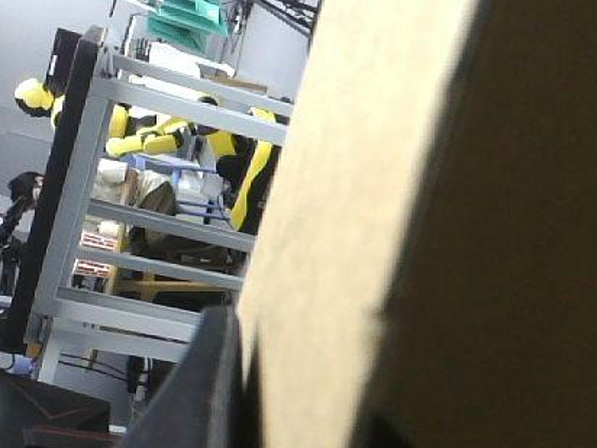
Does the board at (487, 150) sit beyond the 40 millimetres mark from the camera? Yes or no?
yes
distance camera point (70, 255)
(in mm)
1780 millimetres
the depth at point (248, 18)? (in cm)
510.9 centimetres
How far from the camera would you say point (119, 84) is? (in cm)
164.6 centimetres
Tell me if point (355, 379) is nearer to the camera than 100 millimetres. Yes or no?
yes
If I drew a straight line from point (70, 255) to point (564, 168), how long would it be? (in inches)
71.2 inches
